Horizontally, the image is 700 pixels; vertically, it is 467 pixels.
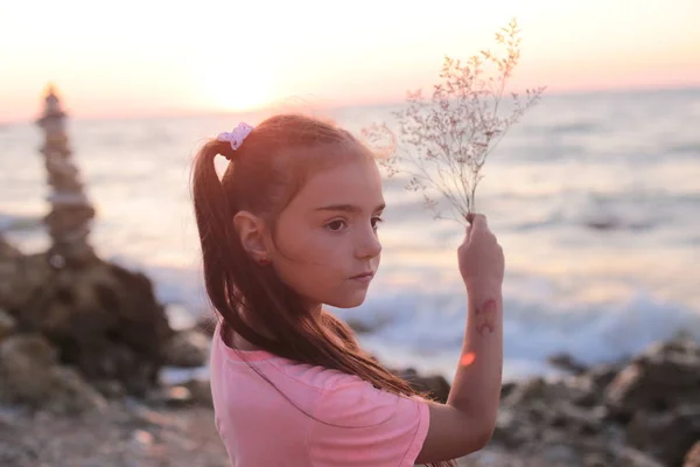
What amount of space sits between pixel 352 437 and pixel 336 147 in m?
0.62

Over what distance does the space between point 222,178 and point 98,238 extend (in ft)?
73.9

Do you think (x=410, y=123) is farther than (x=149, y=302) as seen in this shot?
No

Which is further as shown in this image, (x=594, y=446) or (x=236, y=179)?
(x=594, y=446)

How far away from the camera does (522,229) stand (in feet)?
67.6

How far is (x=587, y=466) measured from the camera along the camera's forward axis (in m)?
6.59

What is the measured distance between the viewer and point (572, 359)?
36.4ft

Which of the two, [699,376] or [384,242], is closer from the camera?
[699,376]

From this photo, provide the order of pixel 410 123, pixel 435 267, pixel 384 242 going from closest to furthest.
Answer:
pixel 410 123 → pixel 435 267 → pixel 384 242

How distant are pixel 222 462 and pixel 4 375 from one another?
2.25 meters

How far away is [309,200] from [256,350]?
348 millimetres

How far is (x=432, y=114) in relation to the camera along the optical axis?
1.78m

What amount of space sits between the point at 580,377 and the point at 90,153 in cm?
4575

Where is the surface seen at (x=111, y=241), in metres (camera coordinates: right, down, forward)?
(-6.98, 0.22, 22.75)

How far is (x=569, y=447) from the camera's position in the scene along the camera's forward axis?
706 centimetres

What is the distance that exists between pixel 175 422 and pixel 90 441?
1266 mm

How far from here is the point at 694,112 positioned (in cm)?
4053

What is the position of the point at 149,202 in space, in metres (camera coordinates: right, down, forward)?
(-7.72, -1.19, 30.02)

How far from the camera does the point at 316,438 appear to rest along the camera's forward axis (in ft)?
5.04

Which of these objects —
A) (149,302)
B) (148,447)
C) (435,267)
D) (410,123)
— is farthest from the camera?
(435,267)

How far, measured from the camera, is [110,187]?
116 feet

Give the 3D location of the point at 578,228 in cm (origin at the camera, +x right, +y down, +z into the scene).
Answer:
(608, -14, 2073)

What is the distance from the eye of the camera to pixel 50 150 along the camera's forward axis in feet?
31.1
